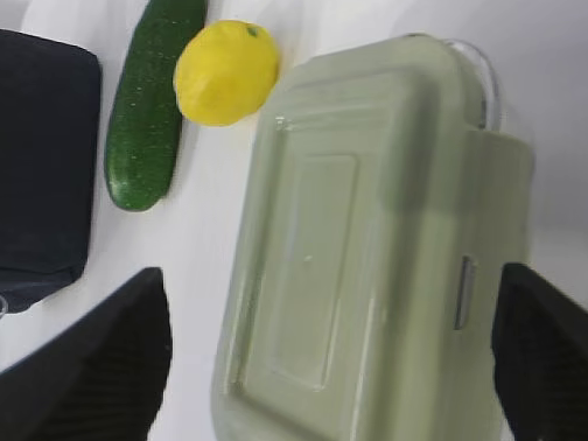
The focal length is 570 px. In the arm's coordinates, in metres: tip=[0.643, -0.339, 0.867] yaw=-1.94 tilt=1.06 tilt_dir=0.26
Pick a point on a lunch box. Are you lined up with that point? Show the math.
Lunch box: pixel (366, 218)
Going straight down, the gripper lands at: (413, 315)
Error right in the picture ~ -0.011 m
Error up in the picture ~ 0.027 m
Picture right, in the arm's axes = (cos(yaw), sin(yaw)) = (cos(-1.94), sin(-1.94)) = (-0.361, -0.933)
Picture up, in the arm's axes = (-sin(yaw), cos(yaw)) = (0.933, -0.361)
Move = error right * picture right + error up * picture up = -0.011 * (-0.361, -0.933) + 0.027 * (0.933, -0.361) = (0.029, 0.001) m
Goal = tip + move = (0.643, -0.339) + (0.029, 0.001) = (0.672, -0.338) m
Length of the move = sqrt(0.029**2 + 0.001**2) = 0.029 m
Lined up (within 0.02 m)? 0.029 >= 0.02, so no
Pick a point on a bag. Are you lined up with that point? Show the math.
Bag: pixel (16, 170)
Going straight down, the gripper lands at: (413, 315)
Error right in the picture ~ -0.378 m
Error up in the picture ~ 0.152 m
Picture right, in the arm's axes = (cos(yaw), sin(yaw)) = (cos(-1.94), sin(-1.94)) = (-0.361, -0.933)
Picture up, in the arm's axes = (-sin(yaw), cos(yaw)) = (0.933, -0.361)
Move = error right * picture right + error up * picture up = -0.378 * (-0.361, -0.933) + 0.152 * (0.933, -0.361) = (0.278, 0.298) m
Goal = tip + move = (0.643, -0.339) + (0.278, 0.298) = (0.921, -0.041) m
Length of the move = sqrt(0.278**2 + 0.298**2) = 0.408 m
Lined up (within 0.02 m)? 0.408 >= 0.02, so no
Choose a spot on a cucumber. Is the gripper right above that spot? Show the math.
Cucumber: pixel (154, 105)
Going straight down, the gripper lands at: (413, 315)
Error right in the picture ~ -0.226 m
Error up in the picture ~ 0.160 m
Picture right, in the arm's axes = (cos(yaw), sin(yaw)) = (cos(-1.94), sin(-1.94)) = (-0.361, -0.933)
Picture up, in the arm's axes = (-sin(yaw), cos(yaw)) = (0.933, -0.361)
Move = error right * picture right + error up * picture up = -0.226 * (-0.361, -0.933) + 0.160 * (0.933, -0.361) = (0.231, 0.153) m
Goal = tip + move = (0.643, -0.339) + (0.231, 0.153) = (0.874, -0.186) m
Length of the move = sqrt(0.231**2 + 0.153**2) = 0.277 m
Lined up (within 0.02 m)? 0.277 >= 0.02, so no
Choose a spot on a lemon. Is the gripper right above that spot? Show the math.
Lemon: pixel (228, 70)
Going straight down, the gripper lands at: (413, 315)
Error right in the picture ~ -0.126 m
Error up in the picture ~ 0.137 m
Picture right, in the arm's axes = (cos(yaw), sin(yaw)) = (cos(-1.94), sin(-1.94)) = (-0.361, -0.933)
Picture up, in the arm's axes = (-sin(yaw), cos(yaw)) = (0.933, -0.361)
Move = error right * picture right + error up * picture up = -0.126 * (-0.361, -0.933) + 0.137 * (0.933, -0.361) = (0.173, 0.068) m
Goal = tip + move = (0.643, -0.339) + (0.173, 0.068) = (0.816, -0.271) m
Length of the move = sqrt(0.173**2 + 0.068**2) = 0.186 m
Lined up (within 0.02 m)? 0.186 >= 0.02, so no
